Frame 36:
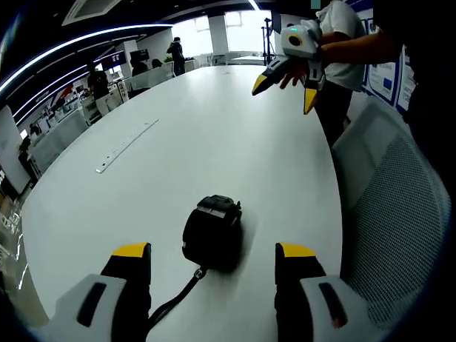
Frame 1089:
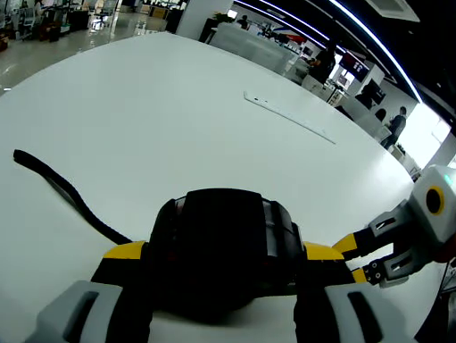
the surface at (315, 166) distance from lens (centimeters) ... 32.4
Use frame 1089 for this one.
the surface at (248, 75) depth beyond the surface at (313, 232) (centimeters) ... 39.2
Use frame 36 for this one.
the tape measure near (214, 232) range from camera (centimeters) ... 14.5
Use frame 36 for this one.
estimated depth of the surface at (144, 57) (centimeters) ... 252.3
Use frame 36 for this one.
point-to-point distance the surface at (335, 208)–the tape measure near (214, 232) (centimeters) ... 22.3
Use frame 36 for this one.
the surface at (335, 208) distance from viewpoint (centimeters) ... 22.5
